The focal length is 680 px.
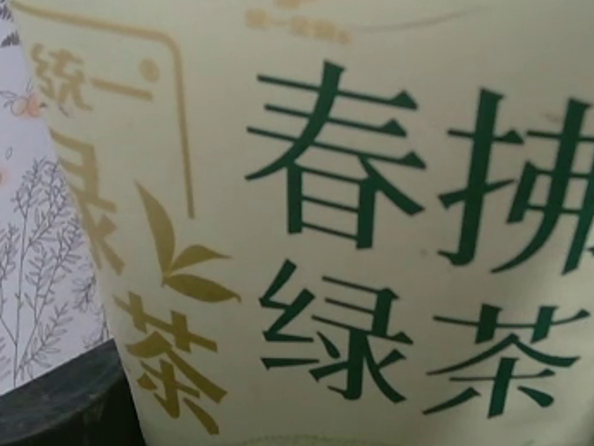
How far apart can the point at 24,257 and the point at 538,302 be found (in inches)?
12.92

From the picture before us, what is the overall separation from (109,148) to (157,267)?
1.1 cm

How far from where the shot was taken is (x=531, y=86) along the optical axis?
0.144ft

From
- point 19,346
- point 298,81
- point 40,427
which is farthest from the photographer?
point 19,346

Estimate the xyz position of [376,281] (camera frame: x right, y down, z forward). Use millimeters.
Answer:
(6, 5, 54)

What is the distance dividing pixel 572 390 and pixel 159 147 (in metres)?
0.044

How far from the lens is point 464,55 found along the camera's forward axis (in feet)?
0.142

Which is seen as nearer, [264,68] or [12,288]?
[264,68]

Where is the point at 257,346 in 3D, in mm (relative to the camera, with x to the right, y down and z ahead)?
(-3, 11, 60)

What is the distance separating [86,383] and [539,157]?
7.1 cm

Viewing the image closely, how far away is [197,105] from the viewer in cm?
5.1

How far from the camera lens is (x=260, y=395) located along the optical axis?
0.063 m

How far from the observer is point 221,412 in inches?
2.63

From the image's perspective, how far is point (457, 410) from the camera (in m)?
0.060

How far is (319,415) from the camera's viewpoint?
2.45 inches

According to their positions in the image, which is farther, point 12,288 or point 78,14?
point 12,288

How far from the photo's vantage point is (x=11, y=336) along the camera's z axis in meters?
0.339

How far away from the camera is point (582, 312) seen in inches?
2.23

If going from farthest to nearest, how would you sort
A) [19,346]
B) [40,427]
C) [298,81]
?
[19,346], [40,427], [298,81]

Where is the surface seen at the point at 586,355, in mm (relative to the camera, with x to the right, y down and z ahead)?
(27, 12, 61)

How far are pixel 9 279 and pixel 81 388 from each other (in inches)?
10.88

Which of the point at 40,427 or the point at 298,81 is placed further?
the point at 40,427
